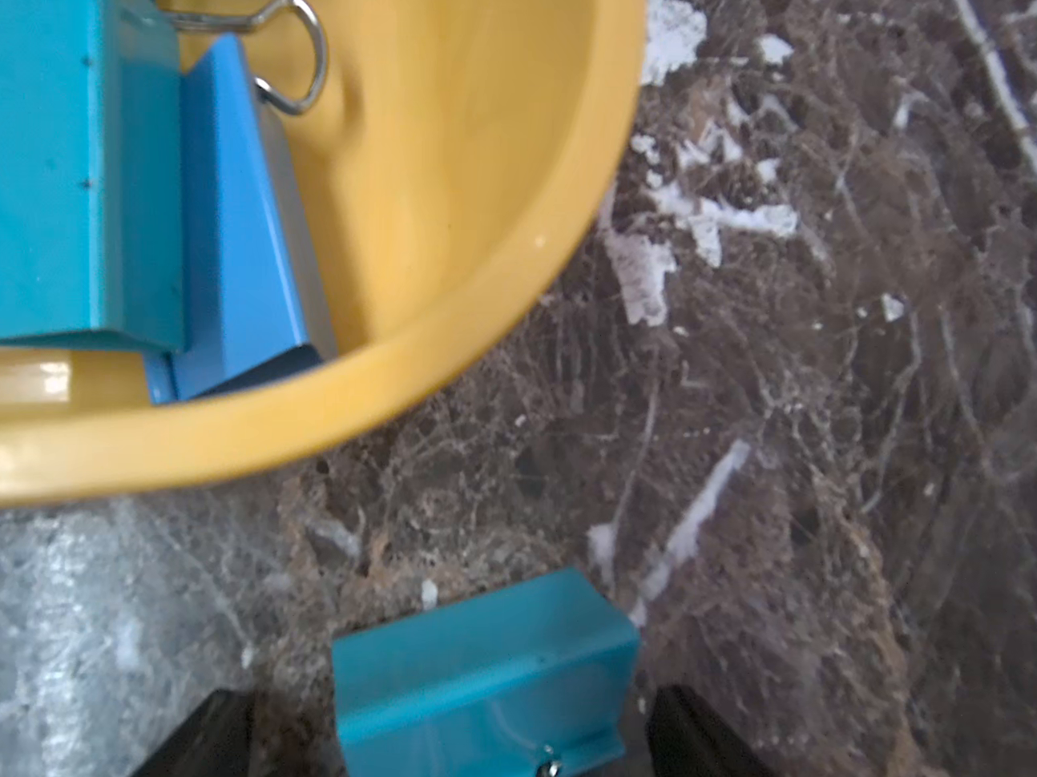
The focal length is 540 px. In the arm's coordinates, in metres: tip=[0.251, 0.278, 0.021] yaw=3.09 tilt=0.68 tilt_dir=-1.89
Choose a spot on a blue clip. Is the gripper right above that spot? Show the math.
Blue clip: pixel (47, 124)
Going straight down, the gripper lands at: (447, 722)
Offset right in the image ≈ -0.061 m
Offset up in the image ≈ 0.081 m
Image right, in the arm's axes = (cos(yaw), sin(yaw)) = (cos(3.09), sin(3.09)) = (-0.999, 0.052)
Image up, in the arm's axes = (-sin(yaw), cos(yaw)) = (-0.052, -0.999)
Move = offset right × image right + offset up × image up = -0.061 × (-0.999, 0.052) + 0.081 × (-0.052, -0.999) = (0.057, -0.084) m
New position = tip + move = (0.251, 0.278) + (0.057, -0.084) = (0.308, 0.194) m
Length of the move = √(0.057² + (-0.084)²) = 0.102 m
Lined up (within 0.02 m)? 0.102 ≥ 0.02, so no
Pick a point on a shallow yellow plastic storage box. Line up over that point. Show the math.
Shallow yellow plastic storage box: pixel (437, 175)
Going straight down, the gripper lands at: (447, 722)
Offset right in the image ≈ -0.003 m
Offset up in the image ≈ 0.098 m
Image right, in the arm's axes = (cos(yaw), sin(yaw)) = (cos(3.09), sin(3.09)) = (-0.999, 0.052)
Image up, in the arm's axes = (-sin(yaw), cos(yaw)) = (-0.052, -0.999)
Move = offset right × image right + offset up × image up = -0.003 × (-0.999, 0.052) + 0.098 × (-0.052, -0.999) = (-0.002, -0.098) m
New position = tip + move = (0.251, 0.278) + (-0.002, -0.098) = (0.249, 0.180) m
Length of the move = √((-0.002)² + (-0.098)²) = 0.098 m
Lined up before the move (within 0.02 m)? 0.098 ≥ 0.02, so no
